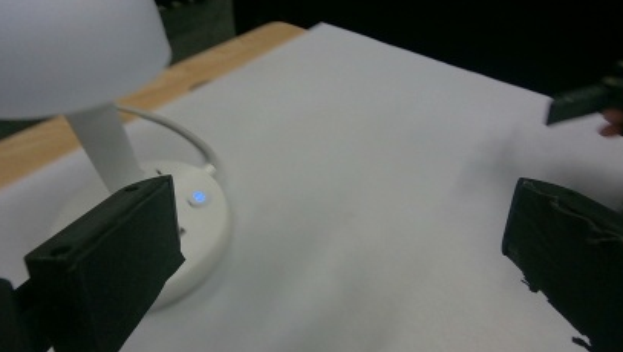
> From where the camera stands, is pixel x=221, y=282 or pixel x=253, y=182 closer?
Pixel x=221, y=282.
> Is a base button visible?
Yes.
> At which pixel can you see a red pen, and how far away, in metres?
Not in this picture.
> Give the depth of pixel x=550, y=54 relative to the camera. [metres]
0.594 m.
